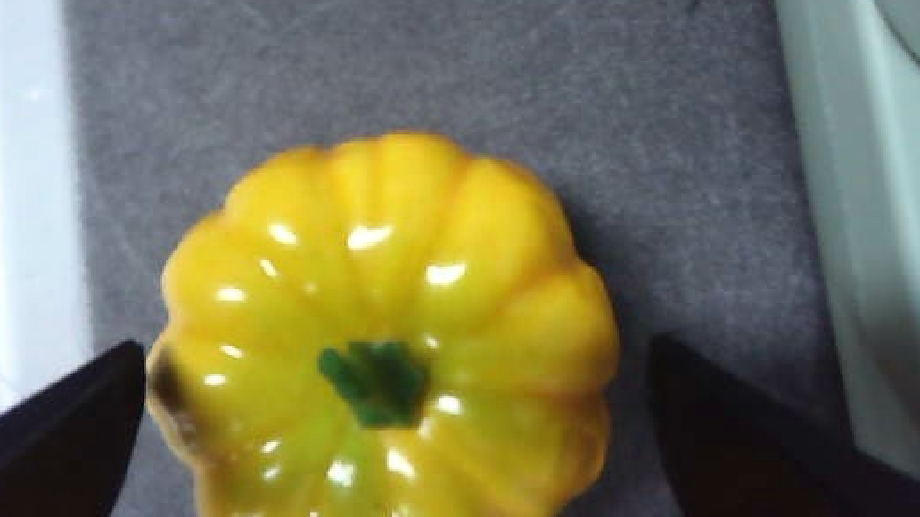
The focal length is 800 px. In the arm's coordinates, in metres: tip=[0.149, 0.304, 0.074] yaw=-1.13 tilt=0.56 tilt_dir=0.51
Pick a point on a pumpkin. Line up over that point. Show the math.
Pumpkin: pixel (386, 362)
Going straight down, the gripper lands at: (402, 365)
Gap right in the image ~ -0.003 m
Gap up in the image ~ 0.000 m
Image right, in the arm's axes = (cos(yaw), sin(yaw)) = (cos(-1.13), sin(-1.13)) = (0.427, -0.904)
Image up, in the arm's axes = (-sin(yaw), cos(yaw)) = (0.904, 0.427)
Move = gap right * image right + gap up * image up = -0.003 * (0.427, -0.904) + 0.000 * (0.904, 0.427) = (-0.001, 0.003) m
Goal = tip + move = (0.149, 0.304) + (-0.001, 0.003) = (0.148, 0.307) m
Distance to move = sqrt((-0.001)**2 + 0.003**2) = 0.003 m
Already lined up (within 0.02 m)? 0.003 < 0.02, so yes
